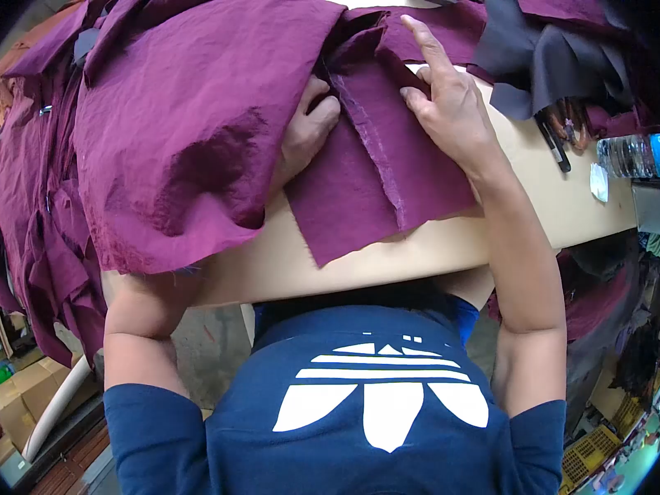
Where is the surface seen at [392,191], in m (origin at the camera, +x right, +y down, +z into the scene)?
(0.054, -0.050, 0.214)

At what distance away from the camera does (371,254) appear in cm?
22.5

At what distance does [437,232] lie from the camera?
8.66 inches

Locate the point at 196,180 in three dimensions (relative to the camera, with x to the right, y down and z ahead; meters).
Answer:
(-0.086, -0.044, 0.144)

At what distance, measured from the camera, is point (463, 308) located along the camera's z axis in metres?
0.36

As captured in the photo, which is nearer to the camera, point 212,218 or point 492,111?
point 212,218

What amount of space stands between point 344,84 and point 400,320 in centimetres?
23.7

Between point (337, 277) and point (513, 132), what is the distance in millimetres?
252

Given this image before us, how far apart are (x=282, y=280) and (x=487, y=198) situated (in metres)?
0.19

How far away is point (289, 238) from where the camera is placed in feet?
0.74

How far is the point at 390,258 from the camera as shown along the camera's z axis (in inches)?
8.79

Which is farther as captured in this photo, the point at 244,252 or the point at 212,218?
the point at 244,252

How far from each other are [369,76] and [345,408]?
28.0 cm

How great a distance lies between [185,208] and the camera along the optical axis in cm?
14.9

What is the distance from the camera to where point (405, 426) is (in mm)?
148

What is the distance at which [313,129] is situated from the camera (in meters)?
0.17

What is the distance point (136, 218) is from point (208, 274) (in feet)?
0.33

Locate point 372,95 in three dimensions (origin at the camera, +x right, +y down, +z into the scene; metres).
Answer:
(0.040, -0.143, 0.203)

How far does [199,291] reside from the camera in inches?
8.81

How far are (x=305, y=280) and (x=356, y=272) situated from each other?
0.05m
